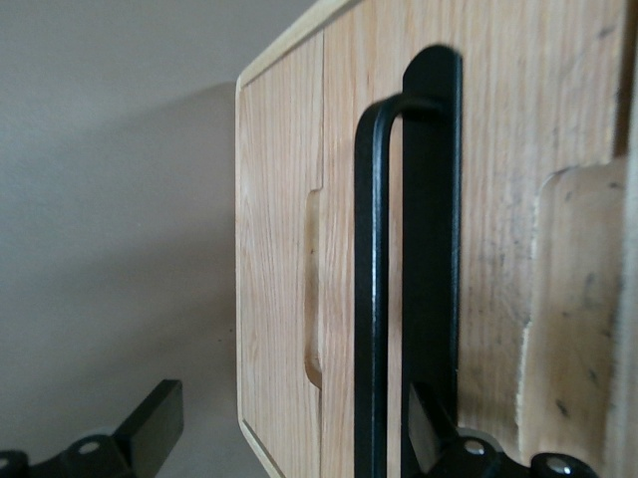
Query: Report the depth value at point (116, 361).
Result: ~330mm.
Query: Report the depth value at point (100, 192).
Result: ~315mm.
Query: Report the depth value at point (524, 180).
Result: ~128mm.
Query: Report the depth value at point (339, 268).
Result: ~221mm.
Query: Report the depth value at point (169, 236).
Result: ~347mm.
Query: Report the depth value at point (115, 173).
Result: ~320mm.
